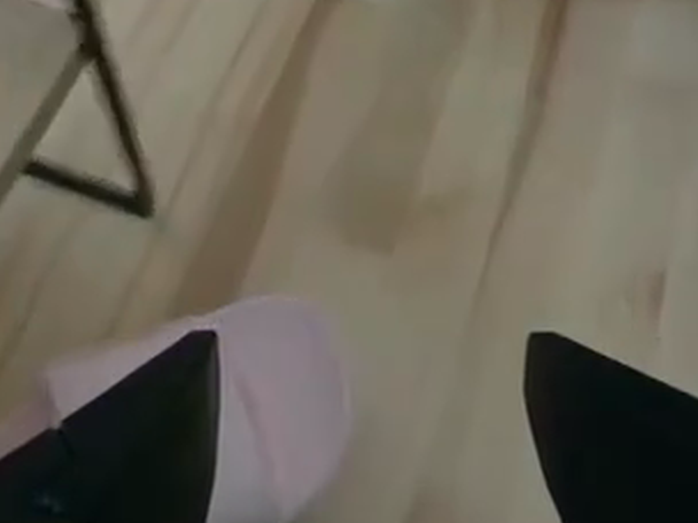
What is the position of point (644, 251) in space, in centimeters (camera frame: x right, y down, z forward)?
(15.5, -0.6, 40.0)

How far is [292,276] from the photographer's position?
371mm

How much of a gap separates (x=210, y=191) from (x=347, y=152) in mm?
77

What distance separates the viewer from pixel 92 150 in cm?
38.4

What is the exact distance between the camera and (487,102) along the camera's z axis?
1.396ft

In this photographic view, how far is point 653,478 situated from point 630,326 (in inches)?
12.84

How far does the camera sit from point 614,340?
37.9cm

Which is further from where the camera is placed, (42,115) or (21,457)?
(42,115)

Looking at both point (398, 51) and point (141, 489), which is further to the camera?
point (398, 51)

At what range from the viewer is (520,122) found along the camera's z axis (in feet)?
1.385

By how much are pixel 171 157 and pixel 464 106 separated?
16.6 centimetres

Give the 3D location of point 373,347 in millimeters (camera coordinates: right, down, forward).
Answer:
(11, 41, 363)

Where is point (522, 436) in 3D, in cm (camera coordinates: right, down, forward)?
(8.1, 8.2, 35.4)

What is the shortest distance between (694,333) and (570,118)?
5.30 inches

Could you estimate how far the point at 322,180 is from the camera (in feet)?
1.293

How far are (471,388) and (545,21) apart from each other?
0.233 meters

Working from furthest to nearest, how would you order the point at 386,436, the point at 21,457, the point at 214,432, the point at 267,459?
the point at 386,436
the point at 267,459
the point at 214,432
the point at 21,457

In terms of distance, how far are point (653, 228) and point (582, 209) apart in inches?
1.54

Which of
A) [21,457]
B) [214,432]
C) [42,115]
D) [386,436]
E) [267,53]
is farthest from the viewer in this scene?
[267,53]

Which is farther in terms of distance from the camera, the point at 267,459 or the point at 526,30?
the point at 526,30

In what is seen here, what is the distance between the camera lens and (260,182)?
38.9cm

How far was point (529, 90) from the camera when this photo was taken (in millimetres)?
431

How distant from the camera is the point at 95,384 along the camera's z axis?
28.8 centimetres
